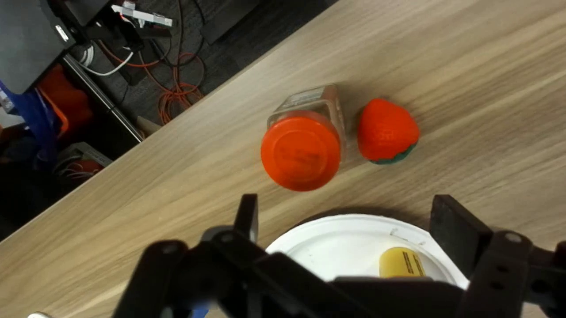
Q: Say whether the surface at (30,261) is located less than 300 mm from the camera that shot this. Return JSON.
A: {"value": false}
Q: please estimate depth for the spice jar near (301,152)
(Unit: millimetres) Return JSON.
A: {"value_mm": 173}
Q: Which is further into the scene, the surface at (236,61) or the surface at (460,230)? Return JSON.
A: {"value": "surface at (236,61)"}
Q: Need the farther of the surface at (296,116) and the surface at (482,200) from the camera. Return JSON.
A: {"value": "surface at (482,200)"}
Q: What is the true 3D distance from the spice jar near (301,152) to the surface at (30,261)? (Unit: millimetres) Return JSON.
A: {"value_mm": 422}
